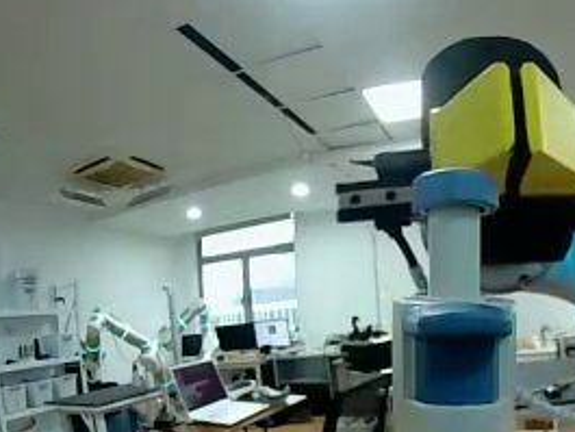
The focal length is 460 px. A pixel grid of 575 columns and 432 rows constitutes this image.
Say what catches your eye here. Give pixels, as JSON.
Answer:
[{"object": "pipette", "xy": [454, 363]}]

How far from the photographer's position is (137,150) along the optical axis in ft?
12.38

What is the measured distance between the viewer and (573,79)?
8.626 feet

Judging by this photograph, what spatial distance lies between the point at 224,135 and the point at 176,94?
80.6cm

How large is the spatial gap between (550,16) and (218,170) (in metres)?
3.25

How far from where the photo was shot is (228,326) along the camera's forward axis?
601.8 cm

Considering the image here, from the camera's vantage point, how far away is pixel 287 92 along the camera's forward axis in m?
3.06

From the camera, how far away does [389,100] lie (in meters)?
3.10

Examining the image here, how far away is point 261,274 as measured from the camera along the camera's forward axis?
6.05m

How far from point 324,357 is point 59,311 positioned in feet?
10.40

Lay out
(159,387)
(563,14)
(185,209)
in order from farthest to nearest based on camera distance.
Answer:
1. (185,209)
2. (159,387)
3. (563,14)

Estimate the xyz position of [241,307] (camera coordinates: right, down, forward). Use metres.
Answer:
(-0.631, 1.175, 6.095)

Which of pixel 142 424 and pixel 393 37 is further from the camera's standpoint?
pixel 142 424

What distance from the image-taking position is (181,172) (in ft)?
14.61

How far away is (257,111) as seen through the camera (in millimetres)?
3323

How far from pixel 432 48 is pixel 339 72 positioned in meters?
0.60

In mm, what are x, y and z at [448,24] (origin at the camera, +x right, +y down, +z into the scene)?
(774, -1077, 2271)

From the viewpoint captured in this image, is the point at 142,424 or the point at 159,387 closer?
the point at 159,387
